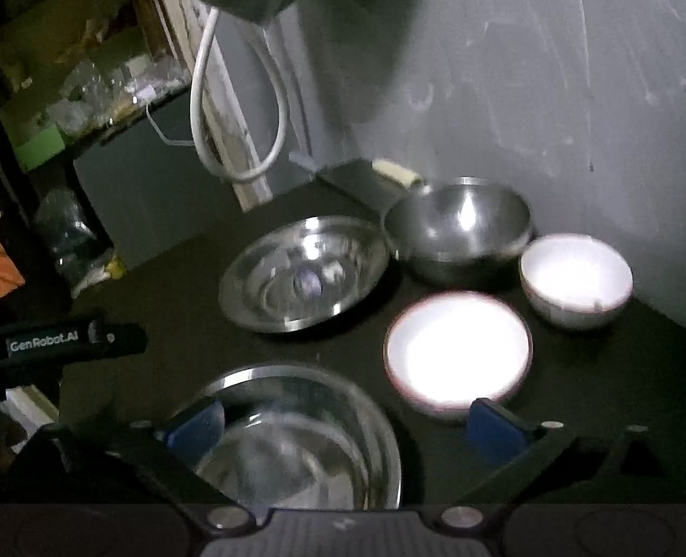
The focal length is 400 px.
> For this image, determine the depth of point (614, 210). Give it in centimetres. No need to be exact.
~25 centimetres
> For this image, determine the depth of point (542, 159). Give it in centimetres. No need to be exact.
~29 centimetres
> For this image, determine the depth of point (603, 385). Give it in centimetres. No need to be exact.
~21 centimetres
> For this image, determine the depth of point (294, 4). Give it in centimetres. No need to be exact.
~50 centimetres
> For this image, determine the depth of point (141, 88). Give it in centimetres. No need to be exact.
~105 centimetres
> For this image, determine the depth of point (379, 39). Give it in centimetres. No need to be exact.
~40 centimetres
